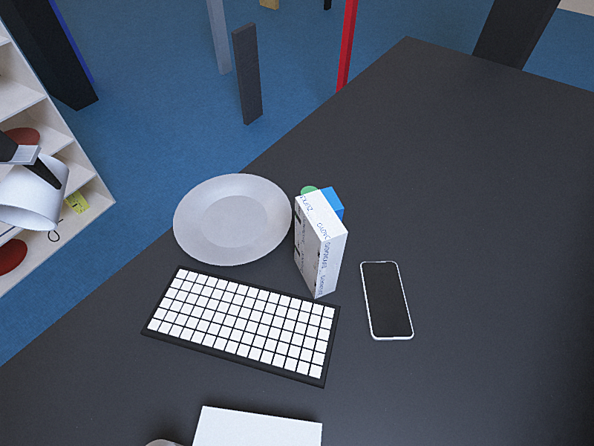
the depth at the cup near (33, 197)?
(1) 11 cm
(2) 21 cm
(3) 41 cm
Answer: 3
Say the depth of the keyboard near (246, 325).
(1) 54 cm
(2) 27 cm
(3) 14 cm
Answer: 1
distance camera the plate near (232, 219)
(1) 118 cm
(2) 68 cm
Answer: 2
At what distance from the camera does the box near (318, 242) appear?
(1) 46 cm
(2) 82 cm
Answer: 1
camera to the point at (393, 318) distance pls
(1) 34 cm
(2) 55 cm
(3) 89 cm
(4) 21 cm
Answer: 2
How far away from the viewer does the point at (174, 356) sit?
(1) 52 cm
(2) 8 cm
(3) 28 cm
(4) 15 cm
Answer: 1
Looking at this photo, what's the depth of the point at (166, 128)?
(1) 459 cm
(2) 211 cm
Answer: 2
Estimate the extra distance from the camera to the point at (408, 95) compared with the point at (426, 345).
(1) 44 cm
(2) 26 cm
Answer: 1
